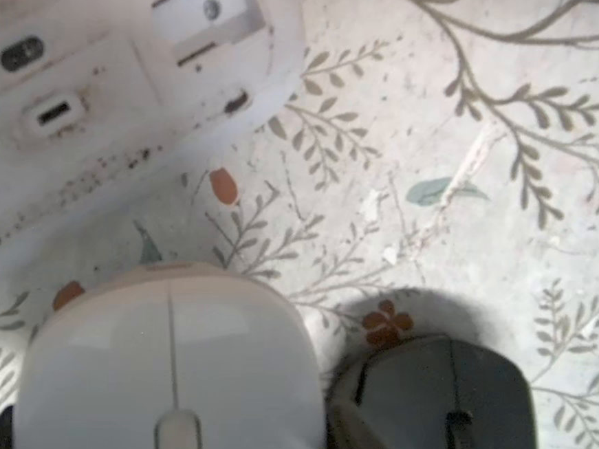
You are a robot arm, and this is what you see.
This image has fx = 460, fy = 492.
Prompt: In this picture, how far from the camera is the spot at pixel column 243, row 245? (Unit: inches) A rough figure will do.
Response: 5 in

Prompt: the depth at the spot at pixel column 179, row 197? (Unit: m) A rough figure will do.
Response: 0.12 m

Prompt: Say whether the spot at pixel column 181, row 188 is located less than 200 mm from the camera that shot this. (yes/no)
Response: yes

